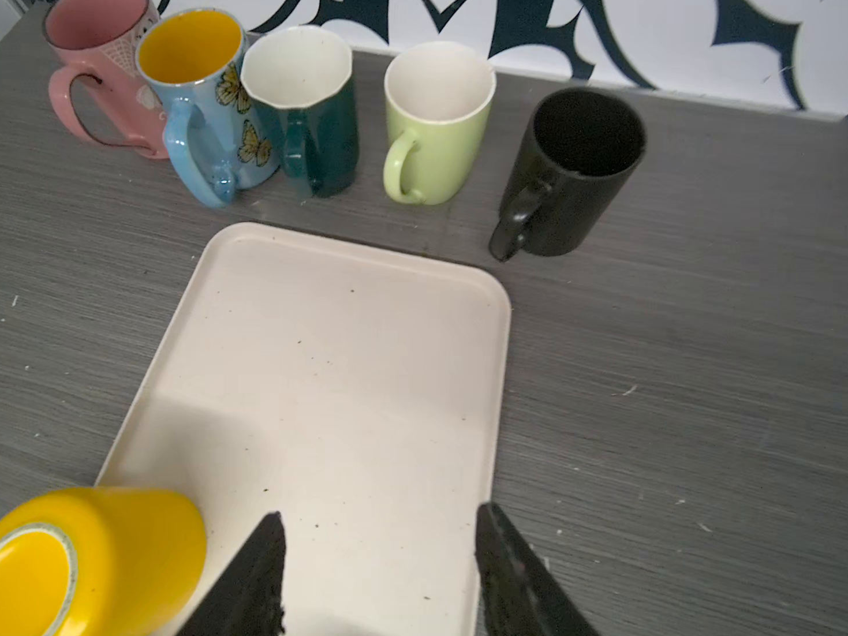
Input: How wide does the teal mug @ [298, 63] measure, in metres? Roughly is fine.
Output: Maybe 0.07 metres.
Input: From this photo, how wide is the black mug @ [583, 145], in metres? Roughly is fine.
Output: 0.07 metres or so.
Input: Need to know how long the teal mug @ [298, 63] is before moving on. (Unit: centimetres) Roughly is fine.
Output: 13 centimetres, roughly.
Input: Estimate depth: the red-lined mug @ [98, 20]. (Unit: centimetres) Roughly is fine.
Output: Estimated at 34 centimetres.
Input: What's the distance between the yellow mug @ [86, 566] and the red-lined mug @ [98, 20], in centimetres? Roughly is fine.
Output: I'd say 40 centimetres.
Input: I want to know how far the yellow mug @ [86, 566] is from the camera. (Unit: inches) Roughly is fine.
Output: Around 7 inches.
